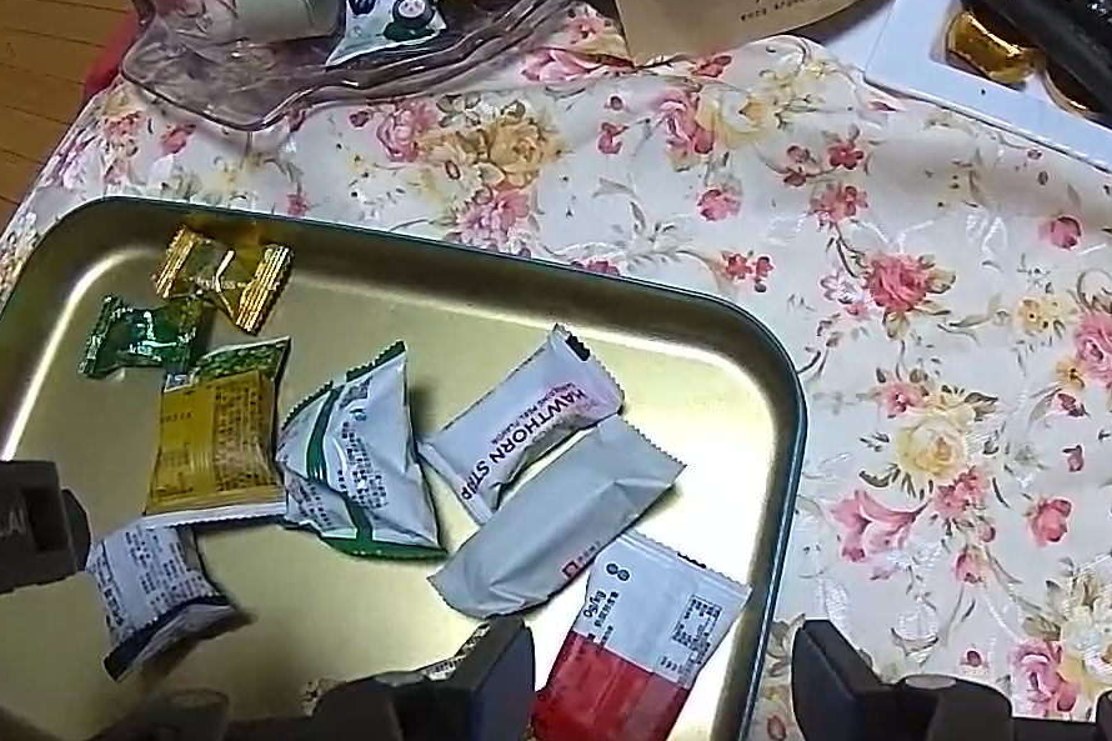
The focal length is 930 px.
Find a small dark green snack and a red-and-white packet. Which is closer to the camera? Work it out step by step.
Small dark green snack: at (129, 334), depth ~ 30.3 cm
Red-and-white packet: at (656, 616), depth ~ 27.3 cm
Depths: 27.3 < 30.3
Closer: red-and-white packet
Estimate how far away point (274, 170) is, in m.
0.335
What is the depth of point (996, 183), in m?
0.306
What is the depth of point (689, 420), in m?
0.297
